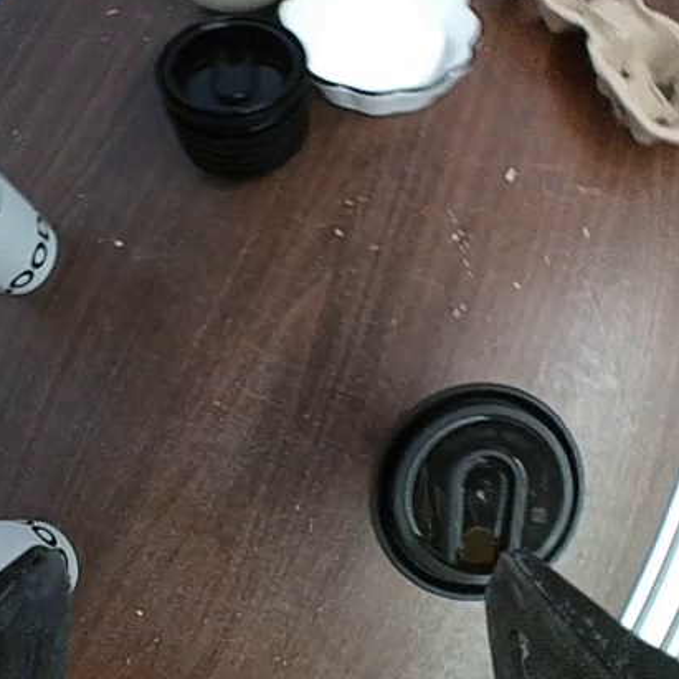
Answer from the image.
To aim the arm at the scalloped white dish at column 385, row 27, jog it 78 mm right and 116 mm up.
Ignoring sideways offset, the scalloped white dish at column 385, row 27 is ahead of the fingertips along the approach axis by 364 mm.
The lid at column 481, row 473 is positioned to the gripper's right.
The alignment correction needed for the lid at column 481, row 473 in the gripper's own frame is 77 mm right and 54 mm down.
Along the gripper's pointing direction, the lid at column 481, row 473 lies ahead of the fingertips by 87 mm.
